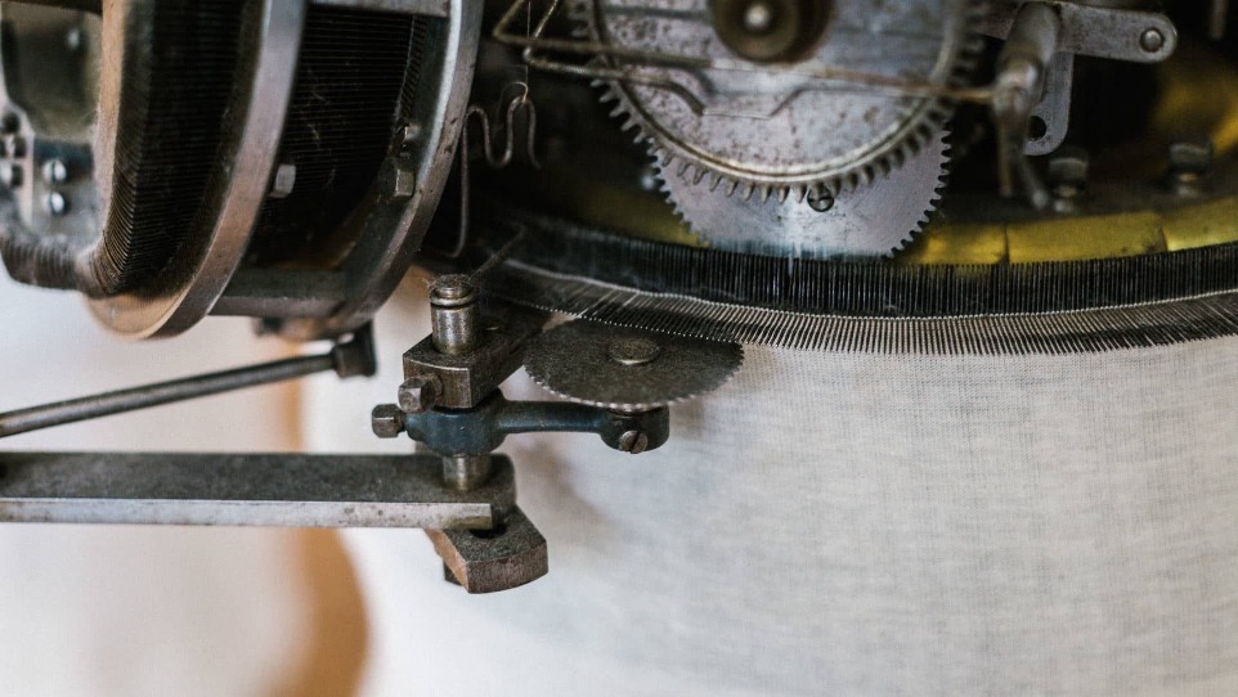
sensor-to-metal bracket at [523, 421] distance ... 19.2 inches
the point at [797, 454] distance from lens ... 19.4 inches
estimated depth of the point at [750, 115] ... 18.1 inches
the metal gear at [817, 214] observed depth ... 19.5 inches
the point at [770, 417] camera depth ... 19.4 inches
